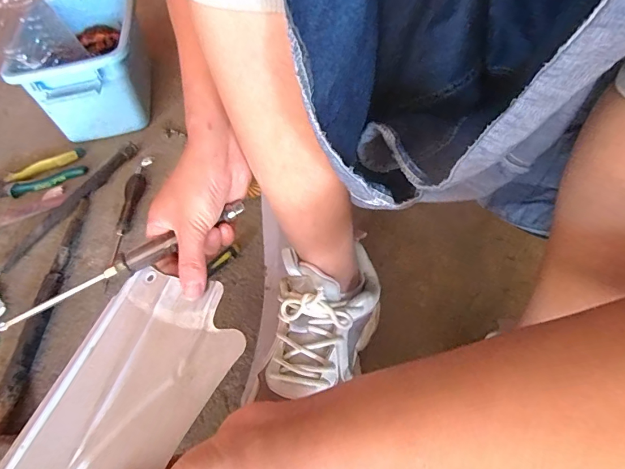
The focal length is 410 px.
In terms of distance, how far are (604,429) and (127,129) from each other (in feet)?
2.389

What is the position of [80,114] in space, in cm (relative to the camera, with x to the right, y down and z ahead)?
(-37.4, -19.3, 62.8)

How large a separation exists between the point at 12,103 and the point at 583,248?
940 mm

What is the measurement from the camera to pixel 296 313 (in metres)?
0.388

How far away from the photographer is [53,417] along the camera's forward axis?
11.40 inches

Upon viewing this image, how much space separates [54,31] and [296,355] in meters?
0.625

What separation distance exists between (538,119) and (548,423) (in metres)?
0.136

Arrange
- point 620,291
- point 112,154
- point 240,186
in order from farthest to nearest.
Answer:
point 112,154, point 240,186, point 620,291

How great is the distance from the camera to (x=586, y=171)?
24.7 cm

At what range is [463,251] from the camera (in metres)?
0.563

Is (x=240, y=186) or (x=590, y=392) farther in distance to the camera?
(x=240, y=186)

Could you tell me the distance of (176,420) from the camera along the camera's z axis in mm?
283

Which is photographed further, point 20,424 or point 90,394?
point 20,424

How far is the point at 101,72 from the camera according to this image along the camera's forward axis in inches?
22.83

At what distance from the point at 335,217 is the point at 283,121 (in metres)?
0.115

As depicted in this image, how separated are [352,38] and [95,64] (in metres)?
0.502

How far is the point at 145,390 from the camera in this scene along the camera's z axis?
29.5 centimetres

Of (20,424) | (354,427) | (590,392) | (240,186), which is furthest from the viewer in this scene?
(20,424)

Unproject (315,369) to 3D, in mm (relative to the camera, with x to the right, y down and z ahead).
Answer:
(1, 116, 368)

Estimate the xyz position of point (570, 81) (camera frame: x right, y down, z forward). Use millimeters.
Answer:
(113, -68, 185)

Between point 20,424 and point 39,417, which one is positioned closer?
point 39,417

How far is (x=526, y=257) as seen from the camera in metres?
0.557

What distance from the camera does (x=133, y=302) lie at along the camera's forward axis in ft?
1.104
